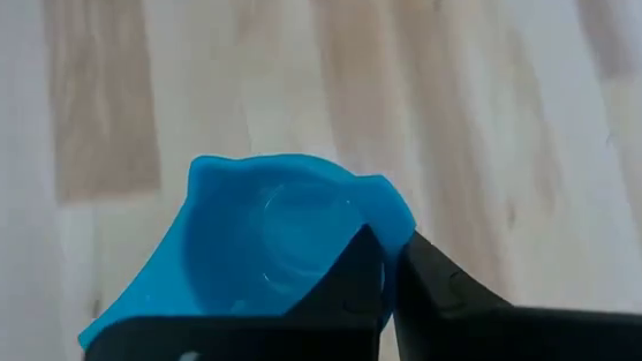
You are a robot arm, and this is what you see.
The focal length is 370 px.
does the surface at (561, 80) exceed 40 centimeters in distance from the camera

No

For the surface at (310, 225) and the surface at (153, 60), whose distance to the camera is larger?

The surface at (153, 60)

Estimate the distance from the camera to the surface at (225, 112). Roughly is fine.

Roughly 20 centimeters

